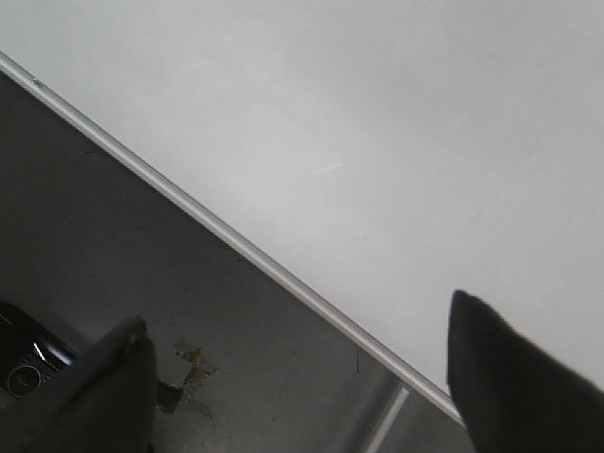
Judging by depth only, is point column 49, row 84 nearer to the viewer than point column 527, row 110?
no
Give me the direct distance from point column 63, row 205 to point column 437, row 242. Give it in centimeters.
93.5
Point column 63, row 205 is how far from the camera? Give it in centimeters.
107.7
